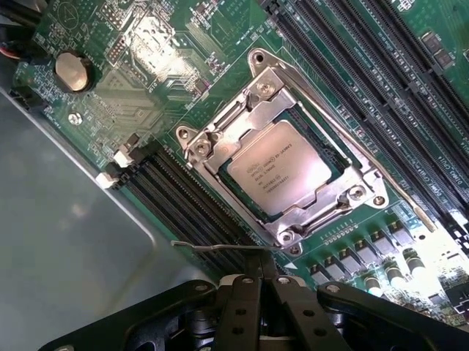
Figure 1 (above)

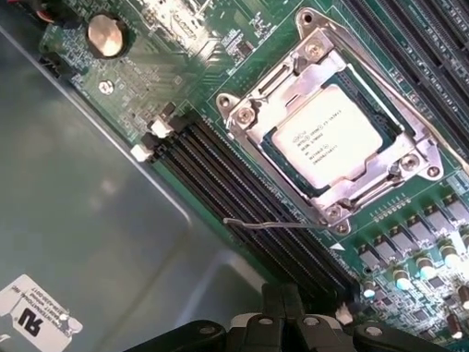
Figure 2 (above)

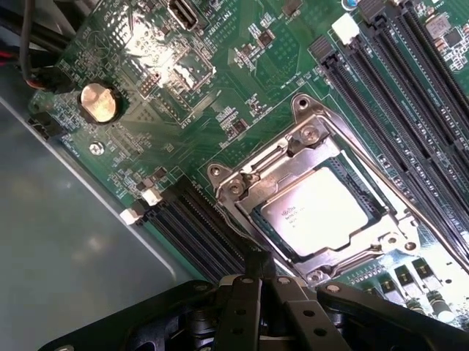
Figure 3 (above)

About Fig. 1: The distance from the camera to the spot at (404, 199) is fourteen centimetres.
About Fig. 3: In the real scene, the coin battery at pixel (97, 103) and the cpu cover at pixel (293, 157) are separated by ten centimetres, point to point.
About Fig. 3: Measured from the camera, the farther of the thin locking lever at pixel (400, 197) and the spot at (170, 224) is the spot at (170, 224).
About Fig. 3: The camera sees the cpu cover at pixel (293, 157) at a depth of fourteen centimetres.
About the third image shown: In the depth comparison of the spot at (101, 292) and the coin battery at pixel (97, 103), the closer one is the coin battery at pixel (97, 103).
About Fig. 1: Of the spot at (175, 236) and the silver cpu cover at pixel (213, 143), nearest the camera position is the silver cpu cover at pixel (213, 143).
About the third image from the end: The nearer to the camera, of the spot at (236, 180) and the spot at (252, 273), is the spot at (252, 273).
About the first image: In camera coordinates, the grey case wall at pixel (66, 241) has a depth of fifteen centimetres.
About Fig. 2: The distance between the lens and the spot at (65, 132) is nineteen centimetres.
